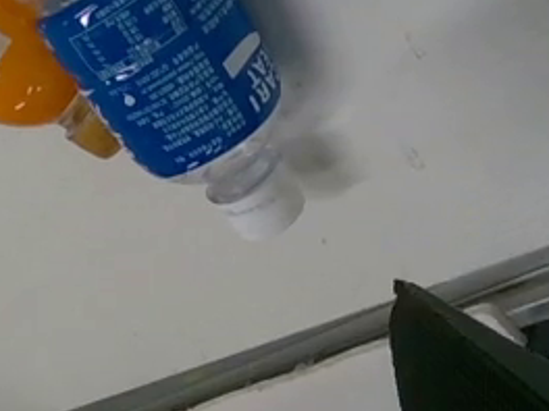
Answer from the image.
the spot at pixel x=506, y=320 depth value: 0.350 m
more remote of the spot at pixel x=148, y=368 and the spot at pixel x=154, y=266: the spot at pixel x=148, y=368
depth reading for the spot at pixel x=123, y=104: 0.265 m
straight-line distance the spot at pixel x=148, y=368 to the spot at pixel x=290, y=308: 0.142 m
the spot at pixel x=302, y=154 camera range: 0.335 m
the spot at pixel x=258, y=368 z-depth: 0.456 m
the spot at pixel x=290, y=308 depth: 0.406 m
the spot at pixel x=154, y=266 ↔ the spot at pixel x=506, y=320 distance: 0.178 m
